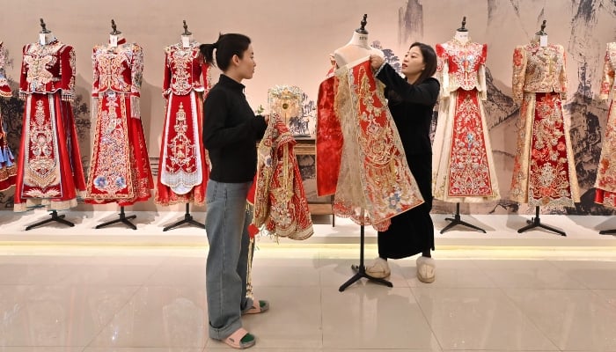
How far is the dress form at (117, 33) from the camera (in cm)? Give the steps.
Edges: (113, 19), (111, 46)
True size ≈ 25.4 cm
Apparent size = √((113 − 111)² + (46 − 19)²) = 27 px
Focal length ≈ 440 px
Depth = focal length × true size ÷ apparent size = 440 × 25.4 ÷ 27 = 413.9 cm
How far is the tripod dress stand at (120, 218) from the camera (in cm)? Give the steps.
Edges: (94, 227), (136, 228)
True size ≈ 39.5 cm
Apparent size = √((136 − 94)² + (228 − 227)²) = 42 px
Depth = focal length × true size ÷ apparent size = 440 × 39.5 ÷ 42 = 413.8 cm
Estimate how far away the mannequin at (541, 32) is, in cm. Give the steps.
Edges: (542, 20), (544, 47)
True size ≈ 24.1 cm
Apparent size = √((544 − 542)² + (47 − 20)²) = 27 px
Depth = focal length × true size ÷ apparent size = 440 × 24.1 ÷ 27 = 392.7 cm
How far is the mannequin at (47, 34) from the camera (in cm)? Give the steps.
Edges: (39, 18), (55, 40)
True size ≈ 24.6 cm
Apparent size = √((55 − 39)² + (40 − 18)²) = 27 px
Depth = focal length × true size ÷ apparent size = 440 × 24.6 ÷ 27 = 400.9 cm
